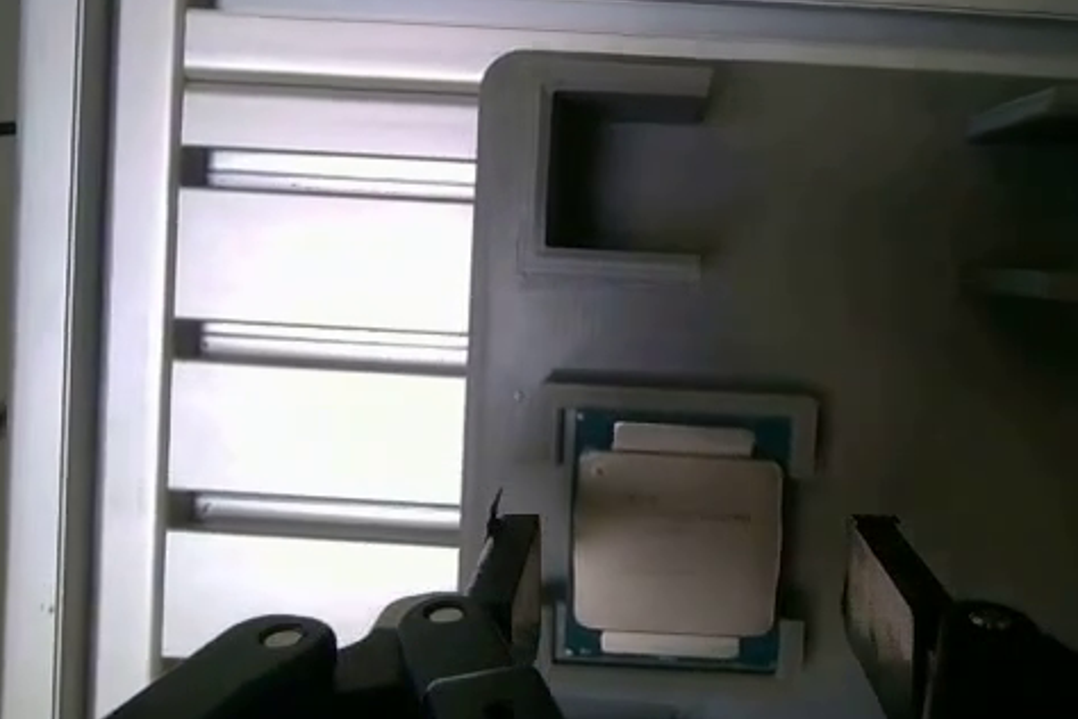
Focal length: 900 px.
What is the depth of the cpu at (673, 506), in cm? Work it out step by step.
Physical size ≈ 5.9 cm
Opposite edges: (666, 668), (679, 395)
Apparent size = sqrt((679 - 666)^2 + (668 - 395)^2) = 273 px
Depth = focal length * physical size / apparent size = 900 * 5.9 / 273 = 19.5 cm
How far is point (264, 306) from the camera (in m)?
0.205
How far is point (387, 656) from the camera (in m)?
0.107
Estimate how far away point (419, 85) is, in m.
0.205
